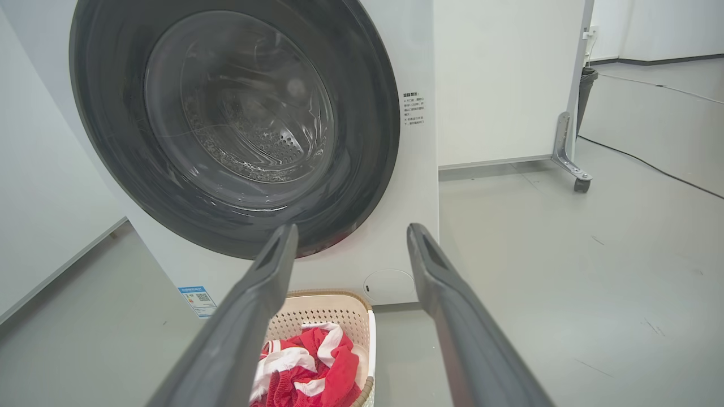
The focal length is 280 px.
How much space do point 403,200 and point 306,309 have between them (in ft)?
0.948

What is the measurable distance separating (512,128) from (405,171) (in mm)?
761

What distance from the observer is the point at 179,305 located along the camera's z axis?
83.1cm

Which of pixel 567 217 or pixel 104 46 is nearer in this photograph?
pixel 104 46

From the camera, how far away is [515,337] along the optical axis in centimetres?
54.3

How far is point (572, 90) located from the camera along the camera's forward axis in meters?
0.933

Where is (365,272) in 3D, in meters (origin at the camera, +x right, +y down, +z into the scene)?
(0.004, 0.096, 0.578)

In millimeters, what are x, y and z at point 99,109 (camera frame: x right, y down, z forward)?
(-401, -177, 403)

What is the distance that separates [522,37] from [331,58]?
0.815 meters

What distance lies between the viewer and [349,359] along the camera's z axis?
505 mm

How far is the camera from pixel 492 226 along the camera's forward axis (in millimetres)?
867

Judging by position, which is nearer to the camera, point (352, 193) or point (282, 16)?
point (282, 16)

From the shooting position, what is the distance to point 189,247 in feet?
1.836

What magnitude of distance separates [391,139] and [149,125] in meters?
0.392

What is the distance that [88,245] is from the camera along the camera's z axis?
1058 millimetres

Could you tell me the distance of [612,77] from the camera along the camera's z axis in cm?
196.4

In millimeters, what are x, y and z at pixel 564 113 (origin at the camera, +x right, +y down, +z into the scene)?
(711, -400, 968)

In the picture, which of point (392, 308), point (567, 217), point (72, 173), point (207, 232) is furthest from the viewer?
point (72, 173)

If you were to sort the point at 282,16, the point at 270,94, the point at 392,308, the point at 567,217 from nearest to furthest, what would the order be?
the point at 282,16
the point at 270,94
the point at 392,308
the point at 567,217

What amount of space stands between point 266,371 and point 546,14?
1194mm

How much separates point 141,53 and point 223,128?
14.6cm

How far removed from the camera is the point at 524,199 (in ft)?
3.171
